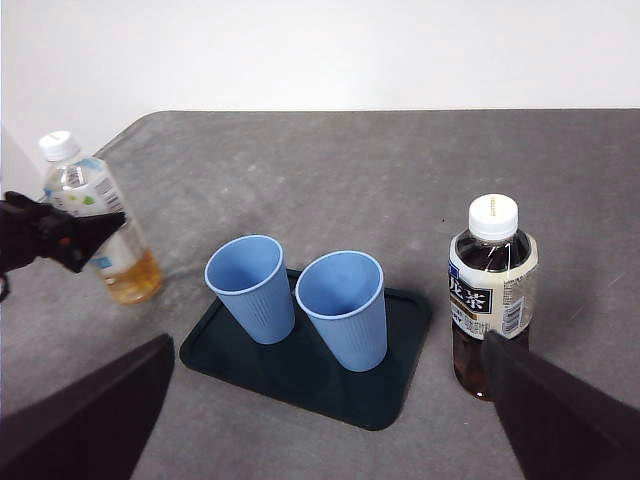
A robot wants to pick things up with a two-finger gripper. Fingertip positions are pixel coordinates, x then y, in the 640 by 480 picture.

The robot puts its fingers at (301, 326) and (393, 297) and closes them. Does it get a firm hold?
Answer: Yes

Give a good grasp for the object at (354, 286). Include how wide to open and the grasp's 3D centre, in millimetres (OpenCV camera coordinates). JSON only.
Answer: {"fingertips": [[299, 314], [389, 285]], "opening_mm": 90, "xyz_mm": [16, 59, 432]}

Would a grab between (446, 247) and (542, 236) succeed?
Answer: Yes

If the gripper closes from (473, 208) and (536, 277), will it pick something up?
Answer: Yes

